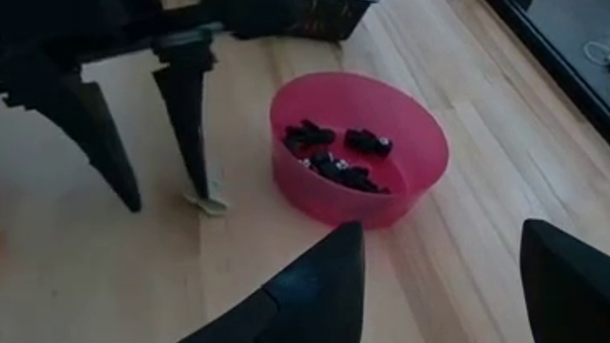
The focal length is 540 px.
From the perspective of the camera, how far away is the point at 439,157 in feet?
1.181

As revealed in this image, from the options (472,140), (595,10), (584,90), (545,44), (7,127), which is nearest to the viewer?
(7,127)

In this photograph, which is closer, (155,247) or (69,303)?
(69,303)

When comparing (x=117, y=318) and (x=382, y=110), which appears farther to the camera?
(x=382, y=110)

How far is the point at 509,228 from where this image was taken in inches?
14.95

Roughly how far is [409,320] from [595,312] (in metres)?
0.250

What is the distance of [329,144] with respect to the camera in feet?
1.285

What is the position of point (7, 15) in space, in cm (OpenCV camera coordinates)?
(-10.8, -5.8, 21.6)

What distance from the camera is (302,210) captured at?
350 millimetres

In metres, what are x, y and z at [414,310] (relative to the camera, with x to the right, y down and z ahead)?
(0.064, 0.081, 0.315)

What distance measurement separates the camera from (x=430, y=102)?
0.472 meters

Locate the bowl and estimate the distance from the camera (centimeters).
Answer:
(417,164), 38.0 centimeters

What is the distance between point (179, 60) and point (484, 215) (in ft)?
0.775

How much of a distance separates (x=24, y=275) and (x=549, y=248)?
26.9cm

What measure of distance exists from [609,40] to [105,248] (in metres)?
3.091

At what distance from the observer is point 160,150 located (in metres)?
0.364

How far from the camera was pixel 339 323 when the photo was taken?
0.082 meters

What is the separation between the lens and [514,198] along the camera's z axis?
404 millimetres
